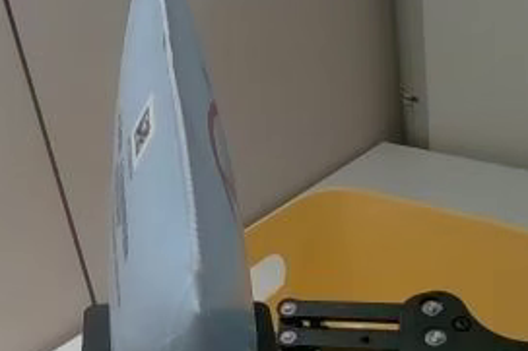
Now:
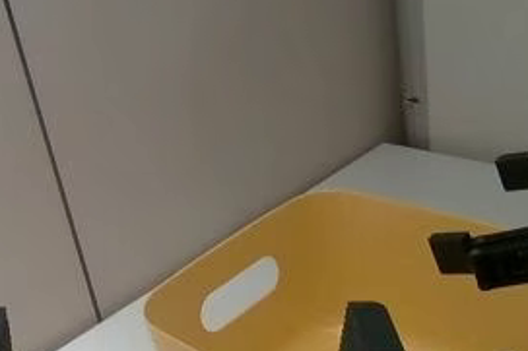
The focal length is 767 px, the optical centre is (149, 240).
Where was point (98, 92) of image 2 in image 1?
[98, 91]
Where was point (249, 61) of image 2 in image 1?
[250, 60]
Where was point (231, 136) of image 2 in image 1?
[232, 136]
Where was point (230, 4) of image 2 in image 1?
[230, 3]
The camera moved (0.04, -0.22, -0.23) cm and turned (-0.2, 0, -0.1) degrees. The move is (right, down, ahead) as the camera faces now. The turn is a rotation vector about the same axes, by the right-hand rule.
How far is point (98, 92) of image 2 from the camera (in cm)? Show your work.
In image 1: (98, 91)
Lens distortion: small
Corrected for the turn = (98, 91) rotated by (0.2, 0, 0.1) degrees = (98, 88)
Parallax in y = 88 - 92 = -4 px, too small to triangulate
Depth ~ 64.4 cm
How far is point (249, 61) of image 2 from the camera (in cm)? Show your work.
In image 1: (250, 60)
Lens distortion: small
Corrected for the turn = (250, 60) rotated by (0.2, 0, 0.1) degrees = (250, 57)
Parallax in y = 57 - 61 = -4 px, too small to triangulate
Depth ~ 74.9 cm
